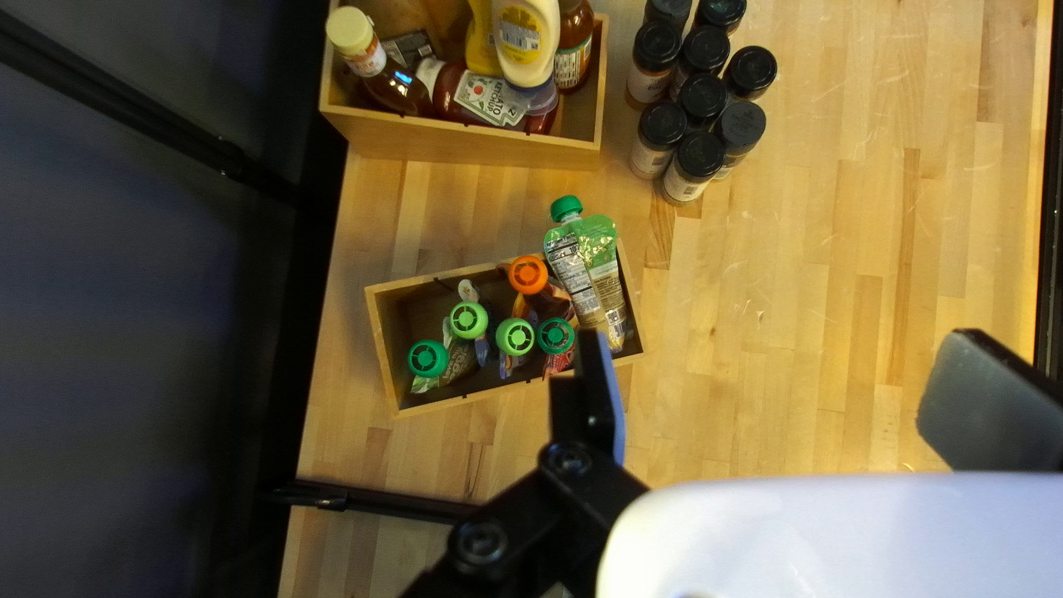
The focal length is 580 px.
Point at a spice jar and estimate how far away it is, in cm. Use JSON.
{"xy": [659, 40], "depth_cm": 55.5}
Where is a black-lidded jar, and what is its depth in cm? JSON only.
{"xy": [662, 121], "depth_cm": 54.7}
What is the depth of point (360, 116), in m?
0.557
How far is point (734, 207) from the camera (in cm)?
64.3
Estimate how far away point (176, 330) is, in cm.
67.7
